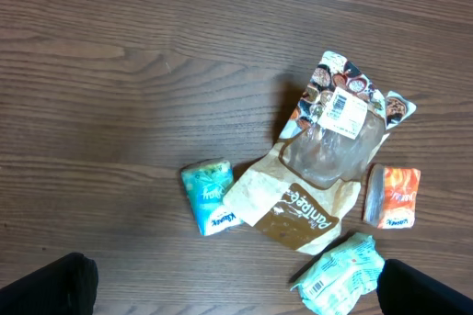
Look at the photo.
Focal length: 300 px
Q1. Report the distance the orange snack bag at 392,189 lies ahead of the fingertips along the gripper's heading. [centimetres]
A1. 23.3 centimetres.

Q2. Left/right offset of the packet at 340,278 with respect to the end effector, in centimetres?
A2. 12.8 centimetres to the right.

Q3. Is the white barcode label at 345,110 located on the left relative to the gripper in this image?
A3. Nope.

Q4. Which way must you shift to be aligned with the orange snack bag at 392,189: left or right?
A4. Right.

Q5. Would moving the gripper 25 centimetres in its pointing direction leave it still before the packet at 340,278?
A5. Nope.

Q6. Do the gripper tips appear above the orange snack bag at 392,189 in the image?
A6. Nope.

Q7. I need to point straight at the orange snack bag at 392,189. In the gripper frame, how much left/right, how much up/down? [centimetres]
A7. 18.6 centimetres to the right and 10.7 centimetres down.

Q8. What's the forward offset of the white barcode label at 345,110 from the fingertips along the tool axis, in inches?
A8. 8.6 inches.

